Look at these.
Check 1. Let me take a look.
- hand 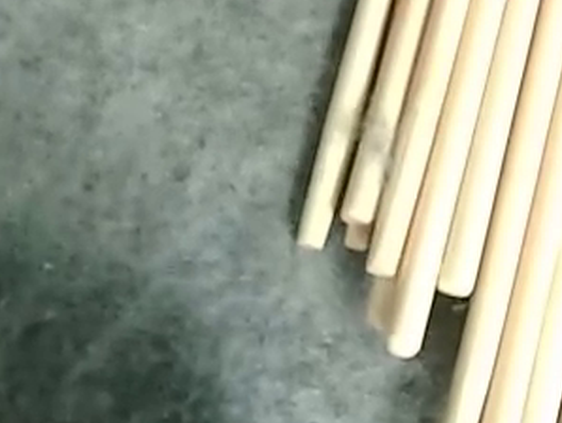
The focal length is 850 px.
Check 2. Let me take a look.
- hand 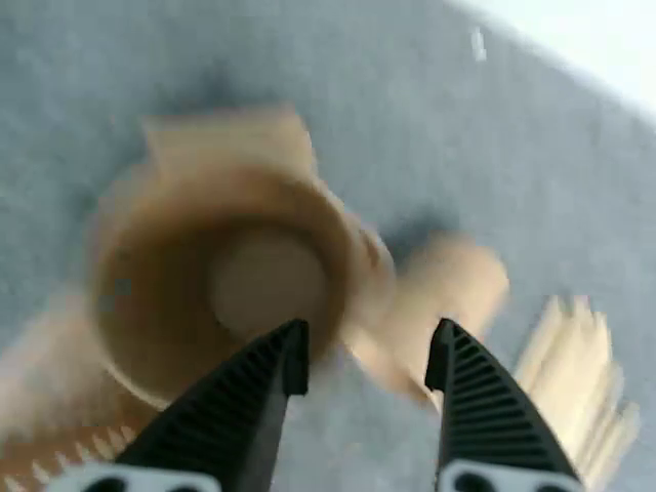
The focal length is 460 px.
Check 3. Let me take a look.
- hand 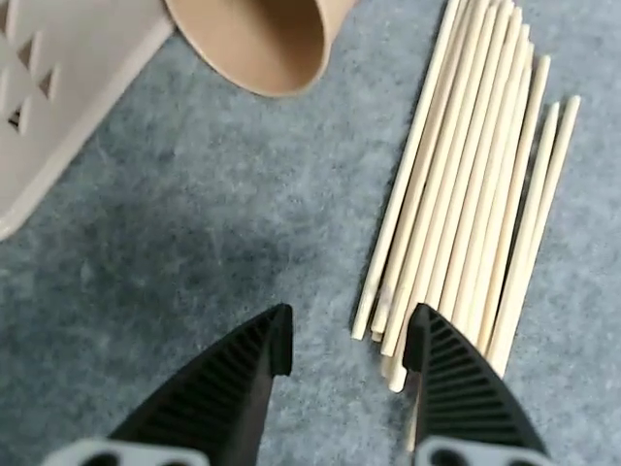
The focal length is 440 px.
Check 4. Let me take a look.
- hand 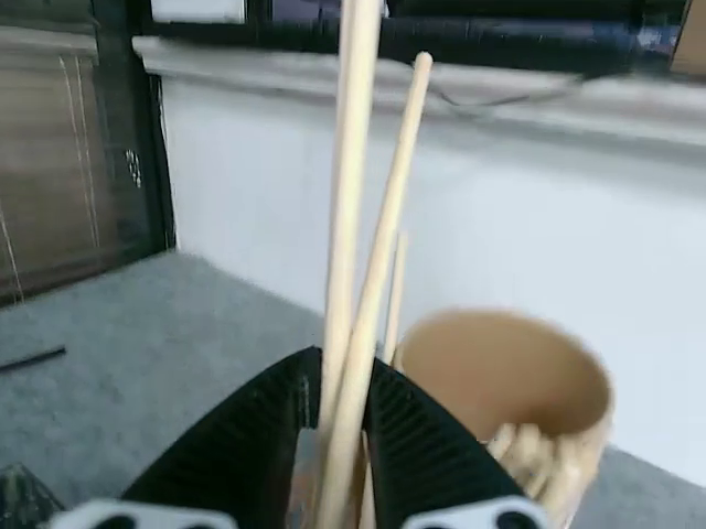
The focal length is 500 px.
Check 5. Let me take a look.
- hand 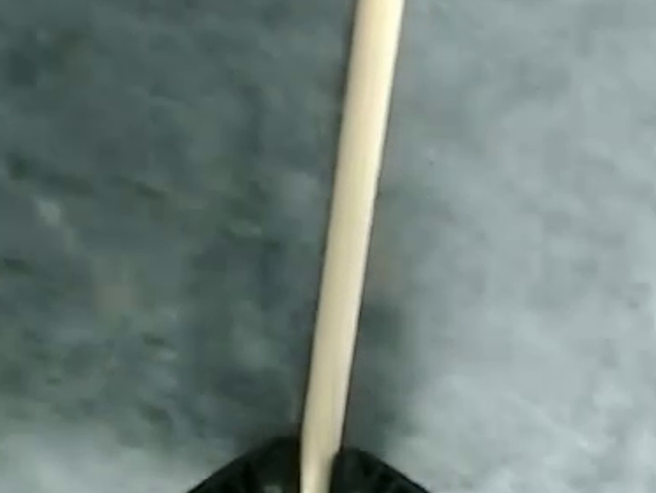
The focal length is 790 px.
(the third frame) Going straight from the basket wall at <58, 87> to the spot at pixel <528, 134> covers 0.210 m.
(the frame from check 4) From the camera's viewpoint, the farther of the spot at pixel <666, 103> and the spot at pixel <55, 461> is the spot at pixel <55, 461>.
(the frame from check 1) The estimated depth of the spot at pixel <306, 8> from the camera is 0.151 m.
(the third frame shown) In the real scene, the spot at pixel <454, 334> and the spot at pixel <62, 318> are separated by 0.137 m, point to point.
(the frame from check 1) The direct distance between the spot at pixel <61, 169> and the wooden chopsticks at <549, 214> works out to 0.082 m.
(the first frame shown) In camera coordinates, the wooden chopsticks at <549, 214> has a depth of 0.147 m.
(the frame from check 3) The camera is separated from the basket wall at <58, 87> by 0.154 m.
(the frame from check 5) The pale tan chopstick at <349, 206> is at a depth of 0.107 m.
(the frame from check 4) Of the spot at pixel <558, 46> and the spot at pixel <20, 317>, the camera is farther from the spot at pixel <20, 317>.
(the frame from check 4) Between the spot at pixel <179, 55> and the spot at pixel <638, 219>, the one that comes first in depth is the spot at pixel <638, 219>.
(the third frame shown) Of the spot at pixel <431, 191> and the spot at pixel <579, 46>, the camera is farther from the spot at pixel <579, 46>.
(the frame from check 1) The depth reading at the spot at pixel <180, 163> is 0.141 m.
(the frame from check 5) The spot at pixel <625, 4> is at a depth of 0.105 m.
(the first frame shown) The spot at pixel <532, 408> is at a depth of 0.137 m.
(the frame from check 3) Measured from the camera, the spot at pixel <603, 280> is 0.210 m away.
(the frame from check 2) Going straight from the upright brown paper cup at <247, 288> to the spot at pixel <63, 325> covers 0.118 m.
